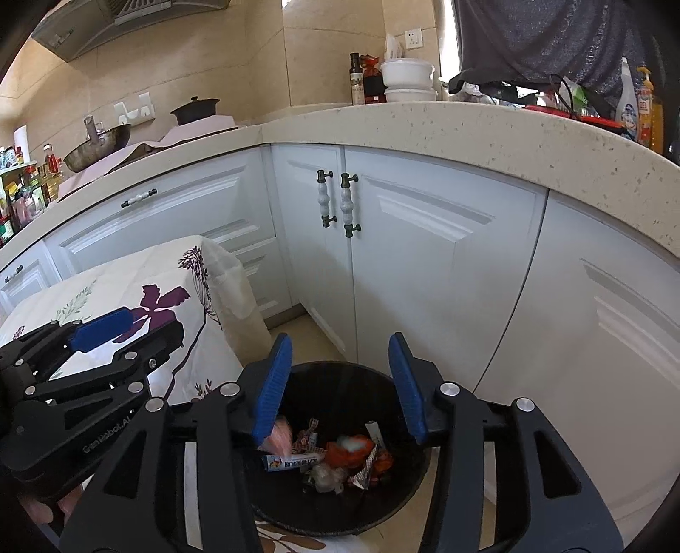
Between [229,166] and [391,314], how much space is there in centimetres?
60.2

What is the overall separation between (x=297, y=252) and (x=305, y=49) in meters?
0.718

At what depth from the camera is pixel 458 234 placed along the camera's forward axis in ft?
0.954

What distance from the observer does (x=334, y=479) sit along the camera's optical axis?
325mm

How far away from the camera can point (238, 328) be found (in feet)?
1.785

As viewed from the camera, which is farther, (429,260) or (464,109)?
(429,260)

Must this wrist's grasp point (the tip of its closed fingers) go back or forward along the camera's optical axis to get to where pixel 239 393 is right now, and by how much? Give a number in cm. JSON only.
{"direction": "back", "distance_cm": 5.4}

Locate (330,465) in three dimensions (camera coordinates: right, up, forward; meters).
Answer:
(-0.017, -0.313, 0.349)

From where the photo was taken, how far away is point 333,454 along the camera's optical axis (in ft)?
1.173

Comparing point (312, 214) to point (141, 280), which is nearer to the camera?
point (141, 280)

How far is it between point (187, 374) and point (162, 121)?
1.204 m

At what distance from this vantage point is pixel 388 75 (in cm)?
65.7

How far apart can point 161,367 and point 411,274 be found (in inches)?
13.94

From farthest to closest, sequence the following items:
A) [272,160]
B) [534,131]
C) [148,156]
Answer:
[272,160]
[148,156]
[534,131]

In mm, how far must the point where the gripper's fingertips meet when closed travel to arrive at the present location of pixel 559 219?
219

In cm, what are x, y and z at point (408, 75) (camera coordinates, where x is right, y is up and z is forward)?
(20.9, 61.6, 62.0)

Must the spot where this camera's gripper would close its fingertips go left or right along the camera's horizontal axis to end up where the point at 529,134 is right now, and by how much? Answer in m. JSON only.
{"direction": "right", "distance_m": 0.146}

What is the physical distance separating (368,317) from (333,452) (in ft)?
0.991

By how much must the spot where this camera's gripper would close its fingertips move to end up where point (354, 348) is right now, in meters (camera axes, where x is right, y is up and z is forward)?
(0.036, -0.173, 0.593)

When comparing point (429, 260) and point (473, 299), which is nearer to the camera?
point (473, 299)

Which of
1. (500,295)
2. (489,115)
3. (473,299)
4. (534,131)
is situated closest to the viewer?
(534,131)

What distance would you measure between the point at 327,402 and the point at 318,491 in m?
0.162

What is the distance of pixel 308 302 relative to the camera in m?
0.953

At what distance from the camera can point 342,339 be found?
0.782 meters

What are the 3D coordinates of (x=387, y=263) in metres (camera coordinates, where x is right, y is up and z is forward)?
(0.079, 0.018, 0.442)

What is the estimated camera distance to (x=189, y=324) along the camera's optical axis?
0.281m

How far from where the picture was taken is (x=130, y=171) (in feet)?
1.618
